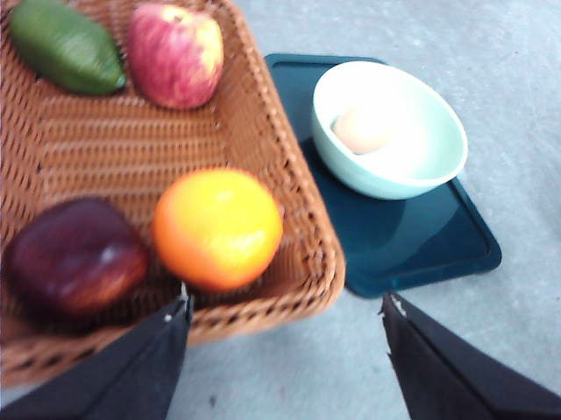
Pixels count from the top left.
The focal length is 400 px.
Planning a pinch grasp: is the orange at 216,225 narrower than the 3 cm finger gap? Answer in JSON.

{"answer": false}

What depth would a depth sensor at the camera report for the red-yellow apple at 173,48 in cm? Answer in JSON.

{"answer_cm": 27.8}

